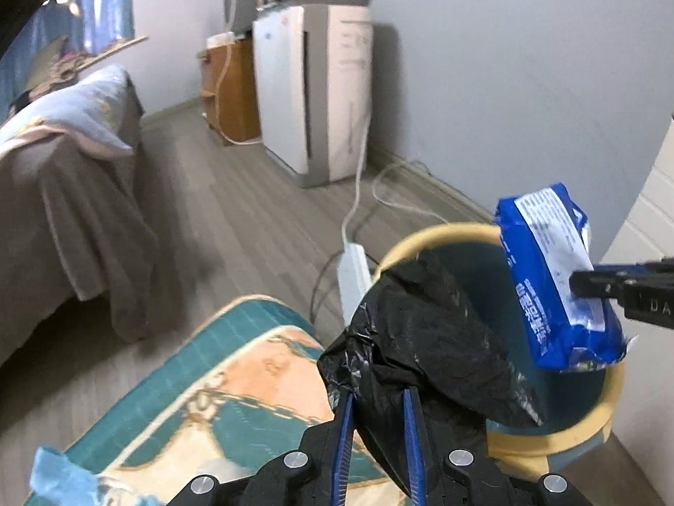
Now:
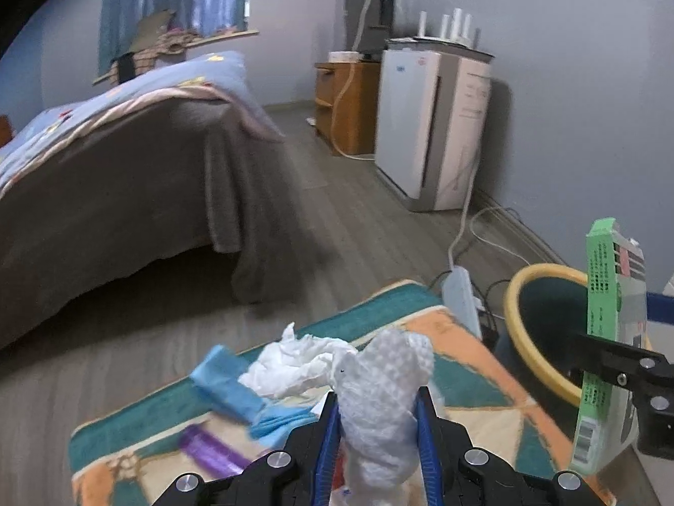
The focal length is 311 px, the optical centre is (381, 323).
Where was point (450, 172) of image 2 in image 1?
[339, 136]
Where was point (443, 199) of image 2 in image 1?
[338, 166]
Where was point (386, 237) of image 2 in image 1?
[273, 225]
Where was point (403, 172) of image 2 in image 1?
[288, 148]
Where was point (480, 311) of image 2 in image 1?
hidden
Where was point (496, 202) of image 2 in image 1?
[399, 157]
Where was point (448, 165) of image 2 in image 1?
[335, 128]
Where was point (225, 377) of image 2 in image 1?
[55, 482]
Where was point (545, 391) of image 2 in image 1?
hidden
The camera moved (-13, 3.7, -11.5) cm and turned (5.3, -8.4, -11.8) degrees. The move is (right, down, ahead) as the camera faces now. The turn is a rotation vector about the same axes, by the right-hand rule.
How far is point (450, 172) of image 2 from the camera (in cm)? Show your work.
In image 1: (339, 136)
Lens distortion: too large to triangulate
Depth ≈ 94.6 cm
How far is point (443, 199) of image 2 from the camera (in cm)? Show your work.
In image 1: (338, 166)
Lens distortion: too large to triangulate
Depth ≈ 102.4 cm
